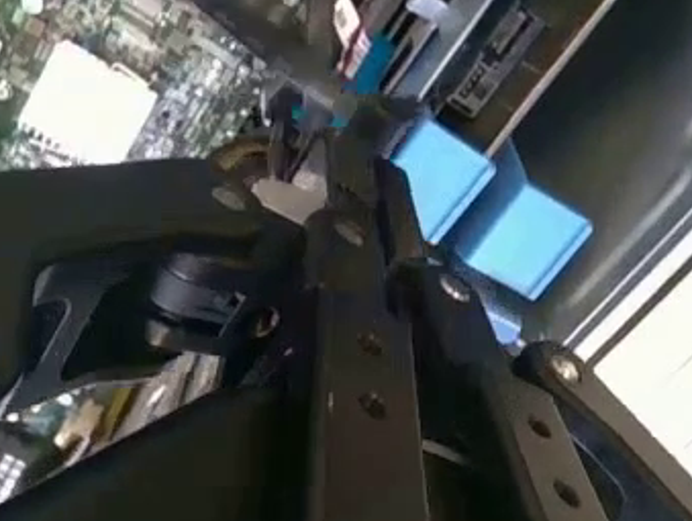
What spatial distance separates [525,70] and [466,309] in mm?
90

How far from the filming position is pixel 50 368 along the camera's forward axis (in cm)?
9.5

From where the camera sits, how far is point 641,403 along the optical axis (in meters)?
0.427

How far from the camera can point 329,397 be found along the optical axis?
3.23 inches

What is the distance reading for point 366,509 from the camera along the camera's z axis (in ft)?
0.234

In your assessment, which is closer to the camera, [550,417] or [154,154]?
[550,417]

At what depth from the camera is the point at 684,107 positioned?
8.92 inches

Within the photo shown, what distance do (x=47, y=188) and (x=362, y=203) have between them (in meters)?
0.056

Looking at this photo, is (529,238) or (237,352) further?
(529,238)

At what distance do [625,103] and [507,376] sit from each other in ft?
0.593

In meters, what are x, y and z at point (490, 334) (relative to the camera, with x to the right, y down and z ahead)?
(0.020, 0.010, 0.114)

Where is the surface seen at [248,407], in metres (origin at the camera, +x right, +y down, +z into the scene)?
(-0.010, 0.016, 0.086)

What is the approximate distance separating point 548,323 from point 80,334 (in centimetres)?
15.5

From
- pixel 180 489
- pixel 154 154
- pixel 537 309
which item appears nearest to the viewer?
pixel 180 489

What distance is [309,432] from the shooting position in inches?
3.05

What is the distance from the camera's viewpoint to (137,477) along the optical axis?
7.2 cm

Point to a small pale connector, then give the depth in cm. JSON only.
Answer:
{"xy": [284, 197], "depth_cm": 12.5}

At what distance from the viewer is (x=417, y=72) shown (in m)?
0.219
